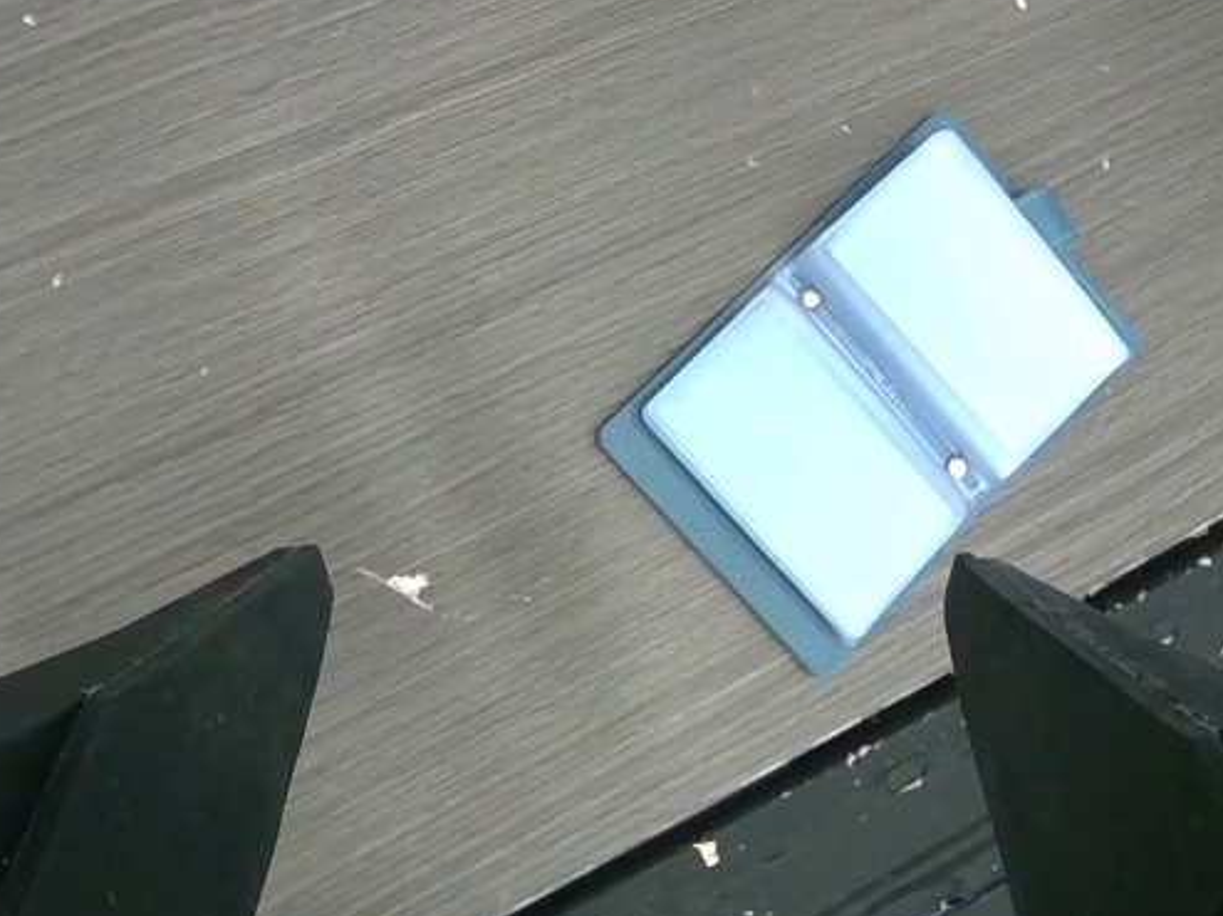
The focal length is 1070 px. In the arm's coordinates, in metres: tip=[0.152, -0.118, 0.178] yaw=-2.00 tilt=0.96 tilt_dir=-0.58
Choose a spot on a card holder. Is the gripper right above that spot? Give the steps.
Card holder: pixel (825, 436)
Going straight down, the gripper lands at: (517, 542)
Gap right in the picture ≈ 0.092 m
Gap up in the picture ≈ 0.032 m
Picture right, in the arm's axes = (cos(yaw), sin(yaw)) = (cos(-2.00), sin(-2.00)) = (-0.416, -0.909)
Picture up, in the arm's axes = (-sin(yaw), cos(yaw)) = (0.909, -0.416)
Move = gap right * picture right + gap up * picture up = 0.092 * (-0.416, -0.909) + 0.032 * (0.909, -0.416) = (-0.009, -0.097) m
New position = tip + move = (0.152, -0.118) + (-0.009, -0.097) = (0.143, -0.215) m
Distance to move = sqrt((-0.009)^2 + (-0.097)^2) = 0.097 m
Lined up (within 0.02 m)? 0.097 >= 0.02, so no
